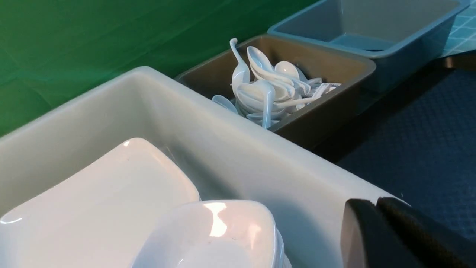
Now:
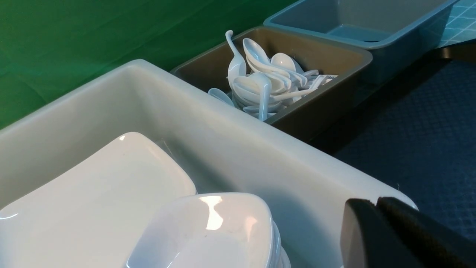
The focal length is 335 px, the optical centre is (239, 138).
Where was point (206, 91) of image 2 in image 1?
[210, 97]
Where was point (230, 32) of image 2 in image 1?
[234, 40]
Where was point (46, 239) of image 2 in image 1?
[50, 244]
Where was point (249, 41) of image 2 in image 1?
[253, 49]
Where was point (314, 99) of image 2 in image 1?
[317, 107]
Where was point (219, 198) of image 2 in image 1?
[223, 205]
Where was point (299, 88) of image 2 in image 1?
[302, 96]
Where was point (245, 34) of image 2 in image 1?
[250, 42]
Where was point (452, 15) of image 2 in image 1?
[455, 24]
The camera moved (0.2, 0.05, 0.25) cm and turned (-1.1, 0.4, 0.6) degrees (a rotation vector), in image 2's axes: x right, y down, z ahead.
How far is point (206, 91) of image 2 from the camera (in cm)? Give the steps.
In image 1: (210, 97)
Lens distortion: small
With the camera's turn undone = (210, 97) rotated by (1.1, -0.4, -0.6) degrees = (207, 91)
Shift in x = 207 − 206 = 1 px, too small to triangulate
Depth ≈ 65.8 cm
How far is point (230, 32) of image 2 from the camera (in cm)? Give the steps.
In image 1: (234, 40)
Lens distortion: small
With the camera's turn undone = (234, 40) rotated by (1.1, -0.4, -0.6) degrees = (231, 33)
Shift in x = 231 − 230 = 1 px, too small to triangulate
Depth ≈ 65.6 cm
